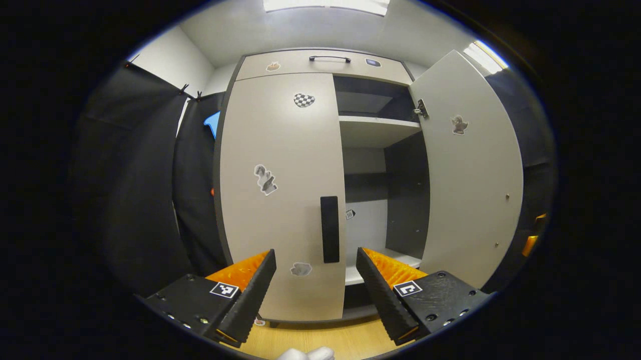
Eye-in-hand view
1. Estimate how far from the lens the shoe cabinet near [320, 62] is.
12.2 in
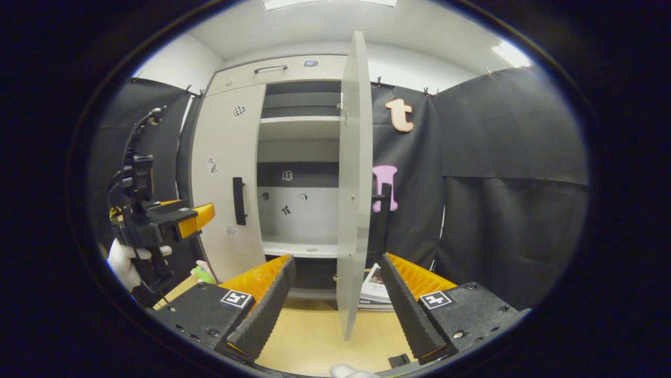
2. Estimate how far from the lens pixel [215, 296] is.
2.3 in
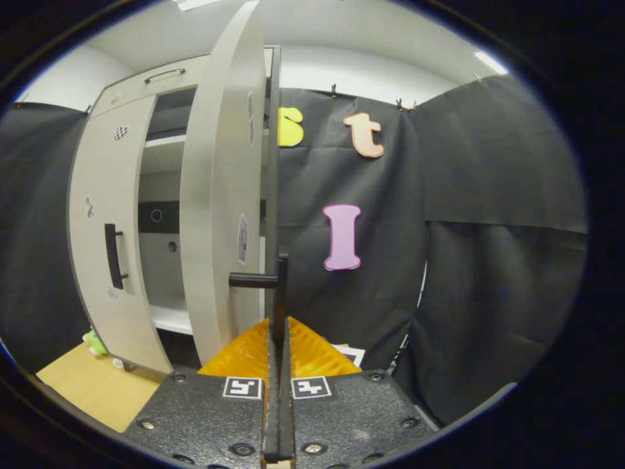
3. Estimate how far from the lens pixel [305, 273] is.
35.4 in
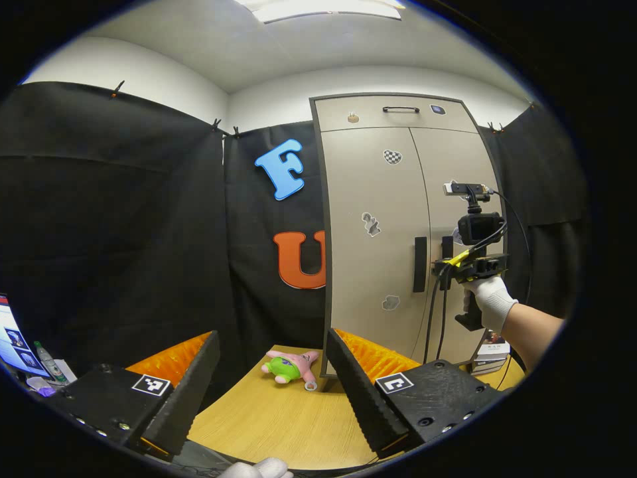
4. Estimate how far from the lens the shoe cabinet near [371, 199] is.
19.6 in
